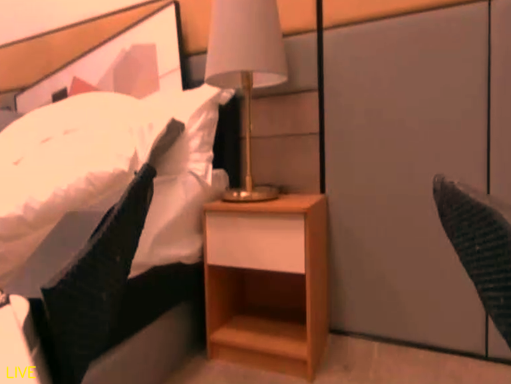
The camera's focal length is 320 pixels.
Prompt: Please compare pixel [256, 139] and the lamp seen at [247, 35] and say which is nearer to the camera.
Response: lamp seen at [247, 35]

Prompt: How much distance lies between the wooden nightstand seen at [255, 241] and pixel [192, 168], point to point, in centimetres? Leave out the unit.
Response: 31.1

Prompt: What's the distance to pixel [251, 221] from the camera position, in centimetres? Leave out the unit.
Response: 107.5

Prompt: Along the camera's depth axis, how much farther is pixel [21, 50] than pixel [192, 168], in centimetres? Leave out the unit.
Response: 87.2

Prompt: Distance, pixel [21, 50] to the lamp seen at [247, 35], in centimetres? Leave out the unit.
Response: 171.6

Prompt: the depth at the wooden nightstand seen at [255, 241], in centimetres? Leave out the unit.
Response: 107.3

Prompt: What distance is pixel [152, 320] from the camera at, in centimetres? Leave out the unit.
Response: 102.6

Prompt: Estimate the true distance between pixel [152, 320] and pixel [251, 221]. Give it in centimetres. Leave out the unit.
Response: 38.2

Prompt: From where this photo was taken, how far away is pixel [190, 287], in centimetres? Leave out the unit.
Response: 120.9

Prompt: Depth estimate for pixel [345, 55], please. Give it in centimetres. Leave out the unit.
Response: 121.1

